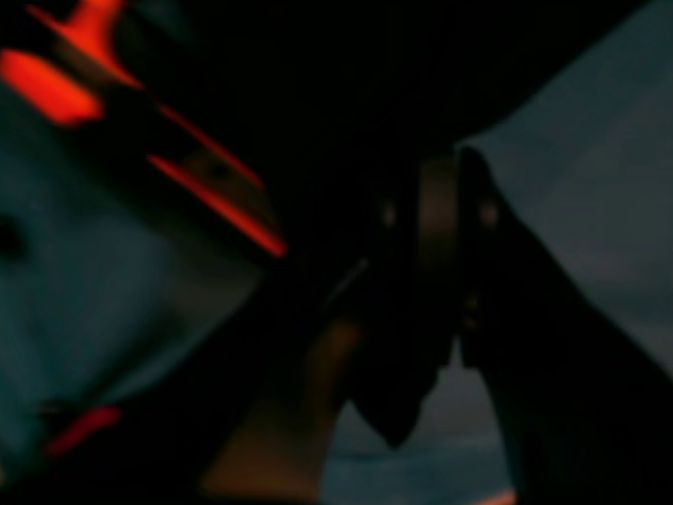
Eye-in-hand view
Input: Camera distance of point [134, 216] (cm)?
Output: 18.9 centimetres
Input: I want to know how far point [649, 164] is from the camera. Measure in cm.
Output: 14.6 centimetres
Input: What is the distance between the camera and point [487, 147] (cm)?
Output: 15.7 centimetres
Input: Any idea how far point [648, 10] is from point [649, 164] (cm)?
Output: 4.6 centimetres
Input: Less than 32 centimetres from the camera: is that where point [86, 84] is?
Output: Yep
